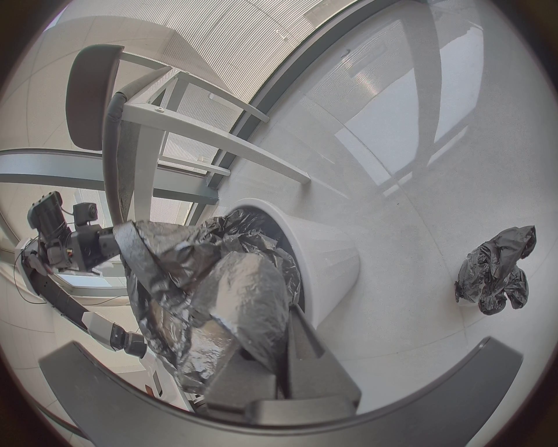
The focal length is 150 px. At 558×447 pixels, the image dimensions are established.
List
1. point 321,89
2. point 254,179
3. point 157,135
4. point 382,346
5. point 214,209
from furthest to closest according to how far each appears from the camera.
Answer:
1. point 214,209
2. point 254,179
3. point 321,89
4. point 382,346
5. point 157,135

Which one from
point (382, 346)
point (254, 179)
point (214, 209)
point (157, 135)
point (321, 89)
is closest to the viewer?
point (157, 135)

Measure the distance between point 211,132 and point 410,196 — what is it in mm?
368

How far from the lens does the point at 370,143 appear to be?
0.922 feet

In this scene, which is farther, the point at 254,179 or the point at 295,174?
the point at 254,179

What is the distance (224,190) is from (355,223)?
0.676 metres

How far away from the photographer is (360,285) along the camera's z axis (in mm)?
287

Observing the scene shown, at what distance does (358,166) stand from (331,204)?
0.106 m

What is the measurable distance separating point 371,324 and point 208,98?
874 mm

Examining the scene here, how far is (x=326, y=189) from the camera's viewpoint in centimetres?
35.8

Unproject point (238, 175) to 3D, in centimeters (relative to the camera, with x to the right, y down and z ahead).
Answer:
(-19.1, -22.2, 67.5)

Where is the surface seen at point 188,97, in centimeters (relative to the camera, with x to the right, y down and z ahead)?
(-34.4, -47.6, 40.6)

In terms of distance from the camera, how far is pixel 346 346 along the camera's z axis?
0.283 meters

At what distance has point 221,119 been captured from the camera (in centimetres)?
56.1

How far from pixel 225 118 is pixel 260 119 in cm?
17.0

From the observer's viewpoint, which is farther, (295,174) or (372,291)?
(295,174)

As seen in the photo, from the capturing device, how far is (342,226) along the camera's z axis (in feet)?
1.069

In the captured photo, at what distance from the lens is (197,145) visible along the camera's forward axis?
0.626 metres

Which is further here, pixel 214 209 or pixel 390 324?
pixel 214 209

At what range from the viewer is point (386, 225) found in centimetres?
25.7

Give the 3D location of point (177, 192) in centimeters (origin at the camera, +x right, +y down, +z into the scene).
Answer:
(-50.1, -15.2, 64.9)

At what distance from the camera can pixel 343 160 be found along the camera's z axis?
12.91 inches
